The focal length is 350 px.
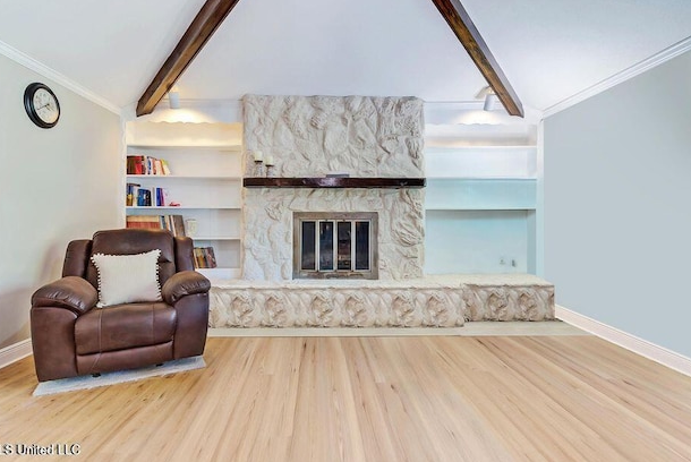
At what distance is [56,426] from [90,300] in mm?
809

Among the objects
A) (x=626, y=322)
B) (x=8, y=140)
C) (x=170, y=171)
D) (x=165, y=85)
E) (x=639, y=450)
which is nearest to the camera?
(x=639, y=450)

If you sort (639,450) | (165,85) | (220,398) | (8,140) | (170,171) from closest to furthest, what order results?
(639,450), (220,398), (8,140), (165,85), (170,171)

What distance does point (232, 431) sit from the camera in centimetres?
181

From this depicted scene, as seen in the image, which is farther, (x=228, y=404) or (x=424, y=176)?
(x=424, y=176)

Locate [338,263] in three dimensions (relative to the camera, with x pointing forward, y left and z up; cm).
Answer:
(407, 9, -37)

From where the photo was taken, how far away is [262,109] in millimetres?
4014

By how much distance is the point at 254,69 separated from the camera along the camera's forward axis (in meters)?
3.67

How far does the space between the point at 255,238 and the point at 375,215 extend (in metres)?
1.39

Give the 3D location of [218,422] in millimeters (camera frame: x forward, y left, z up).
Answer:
(1884, 677, -1018)

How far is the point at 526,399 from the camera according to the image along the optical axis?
2.16m

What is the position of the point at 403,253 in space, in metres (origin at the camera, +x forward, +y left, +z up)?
(4.09, -0.67, -0.25)

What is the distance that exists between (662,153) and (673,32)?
86cm

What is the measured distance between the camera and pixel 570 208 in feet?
12.5

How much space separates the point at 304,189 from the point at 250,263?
1027 millimetres

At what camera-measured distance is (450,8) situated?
9.69 ft

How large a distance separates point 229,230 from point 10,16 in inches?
102

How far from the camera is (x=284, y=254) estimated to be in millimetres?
4013

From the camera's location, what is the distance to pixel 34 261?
284 cm

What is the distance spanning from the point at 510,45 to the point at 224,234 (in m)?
3.66

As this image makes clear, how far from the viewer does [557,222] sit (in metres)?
4.03

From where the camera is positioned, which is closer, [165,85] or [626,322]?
[626,322]

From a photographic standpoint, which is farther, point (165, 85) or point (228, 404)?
point (165, 85)
